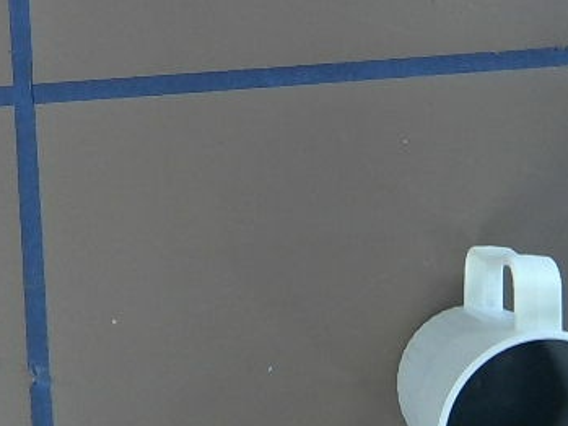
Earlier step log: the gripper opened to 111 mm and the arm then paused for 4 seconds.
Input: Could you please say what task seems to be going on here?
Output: Possibly picking up the mug
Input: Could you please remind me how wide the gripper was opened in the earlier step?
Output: 111 mm
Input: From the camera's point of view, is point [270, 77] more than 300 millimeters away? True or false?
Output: True.
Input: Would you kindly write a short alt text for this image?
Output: A white mug with a dark interior lies on a grey-brown surface marked with blue tape.
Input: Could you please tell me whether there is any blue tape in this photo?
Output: Yes, there is.
